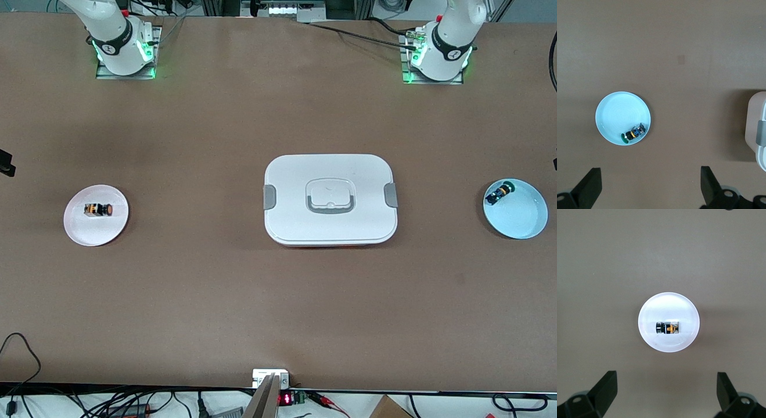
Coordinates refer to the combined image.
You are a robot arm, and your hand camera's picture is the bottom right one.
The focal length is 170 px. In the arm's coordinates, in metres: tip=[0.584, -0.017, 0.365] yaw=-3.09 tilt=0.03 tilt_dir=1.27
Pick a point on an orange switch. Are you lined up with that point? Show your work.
Orange switch: at (667, 326)
Where the gripper would land: (676, 316)
Offset right in the image ≈ -0.023 m
Offset up in the image ≈ -0.024 m
Image right, in the arm's axes = (cos(yaw), sin(yaw)) = (cos(-3.09), sin(-3.09)) = (-0.999, -0.052)
Image up, in the arm's axes = (-sin(yaw), cos(yaw)) = (0.052, -0.999)
Move = offset right × image right + offset up × image up = -0.023 × (-0.999, -0.052) + (-0.024) × (0.052, -0.999) = (0.022, 0.025) m
Goal = tip + move = (0.584, -0.017) + (0.022, 0.025) = (0.606, 0.008) m
Distance to move = √(0.022² + 0.025²) = 0.033 m
Lined up (within 0.02 m)? 0.033 ≥ 0.02, so no
